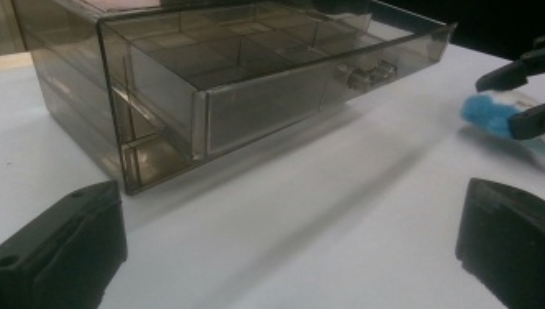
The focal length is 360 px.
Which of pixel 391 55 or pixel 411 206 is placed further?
pixel 411 206

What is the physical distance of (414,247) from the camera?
0.211 meters

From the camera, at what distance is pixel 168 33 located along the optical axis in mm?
188

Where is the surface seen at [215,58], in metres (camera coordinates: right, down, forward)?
(-0.034, -0.056, 0.212)

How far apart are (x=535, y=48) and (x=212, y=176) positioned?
1.036 ft

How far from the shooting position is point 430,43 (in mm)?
245

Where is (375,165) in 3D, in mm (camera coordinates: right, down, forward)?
(78, 9, 276)

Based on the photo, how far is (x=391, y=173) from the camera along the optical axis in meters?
0.271

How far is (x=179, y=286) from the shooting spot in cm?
16.8

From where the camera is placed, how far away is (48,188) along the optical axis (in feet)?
0.688

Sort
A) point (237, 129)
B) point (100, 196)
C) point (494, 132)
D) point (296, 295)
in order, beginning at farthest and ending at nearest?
point (494, 132) → point (296, 295) → point (237, 129) → point (100, 196)

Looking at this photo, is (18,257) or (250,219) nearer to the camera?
(18,257)

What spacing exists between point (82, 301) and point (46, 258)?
1.6 centimetres

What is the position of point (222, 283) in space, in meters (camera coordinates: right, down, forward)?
(-0.025, 0.064, 0.174)

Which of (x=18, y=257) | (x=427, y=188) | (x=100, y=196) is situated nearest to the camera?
(x=18, y=257)

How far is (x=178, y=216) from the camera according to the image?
207 mm

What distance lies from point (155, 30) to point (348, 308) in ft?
0.553

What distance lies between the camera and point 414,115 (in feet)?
1.165

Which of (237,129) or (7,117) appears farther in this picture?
(7,117)

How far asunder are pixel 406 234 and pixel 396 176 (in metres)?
0.059

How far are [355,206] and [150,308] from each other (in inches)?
5.49

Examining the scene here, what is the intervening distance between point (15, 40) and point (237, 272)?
1.391 m

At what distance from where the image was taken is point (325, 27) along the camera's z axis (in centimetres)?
27.2
